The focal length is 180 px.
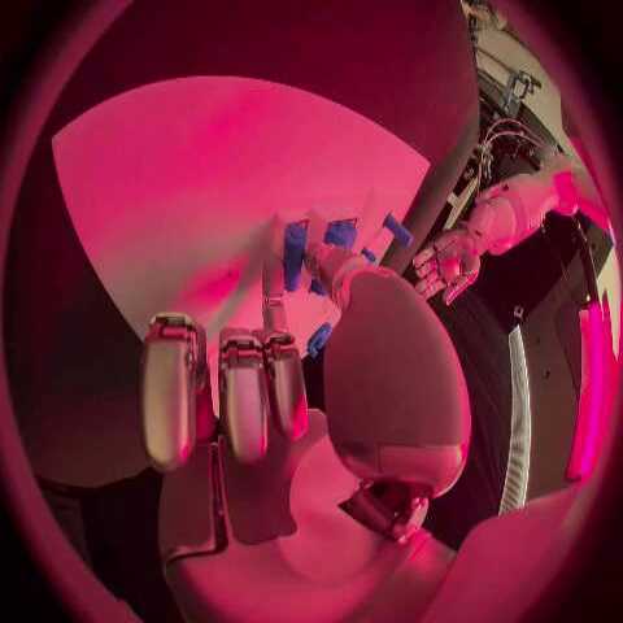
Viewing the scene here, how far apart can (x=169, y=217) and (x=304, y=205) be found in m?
0.090

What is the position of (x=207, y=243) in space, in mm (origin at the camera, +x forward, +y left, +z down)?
(92, 59, -32)

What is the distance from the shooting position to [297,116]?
0.247 feet

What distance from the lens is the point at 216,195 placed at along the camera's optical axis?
78 millimetres

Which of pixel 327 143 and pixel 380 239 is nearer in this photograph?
pixel 327 143

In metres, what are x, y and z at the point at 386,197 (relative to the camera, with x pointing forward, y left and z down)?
(0.200, -0.104, -0.119)

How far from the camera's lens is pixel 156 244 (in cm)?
6.9

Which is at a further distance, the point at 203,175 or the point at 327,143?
the point at 327,143

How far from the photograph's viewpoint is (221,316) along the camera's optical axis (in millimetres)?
138

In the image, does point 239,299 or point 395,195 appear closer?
point 239,299

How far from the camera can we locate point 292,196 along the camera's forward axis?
11.2 cm

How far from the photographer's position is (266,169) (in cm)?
8.7

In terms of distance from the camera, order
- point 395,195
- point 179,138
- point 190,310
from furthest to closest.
point 395,195 → point 190,310 → point 179,138

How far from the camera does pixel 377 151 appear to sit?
0.436 ft

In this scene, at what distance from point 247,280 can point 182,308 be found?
0.052 metres

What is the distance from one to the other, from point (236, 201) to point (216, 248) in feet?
0.088

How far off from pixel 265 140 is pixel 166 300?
0.096 meters

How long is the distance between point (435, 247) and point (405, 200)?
0.131m

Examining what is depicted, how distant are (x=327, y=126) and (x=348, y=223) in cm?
6.2

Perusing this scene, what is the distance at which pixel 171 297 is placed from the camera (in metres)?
0.094

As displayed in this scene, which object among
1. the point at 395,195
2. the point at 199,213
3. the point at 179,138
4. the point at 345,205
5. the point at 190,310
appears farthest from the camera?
the point at 395,195

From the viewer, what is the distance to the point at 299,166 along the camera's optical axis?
0.099 meters

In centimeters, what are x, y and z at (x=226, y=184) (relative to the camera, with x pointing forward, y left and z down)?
(7.8, 4.2, -5.3)
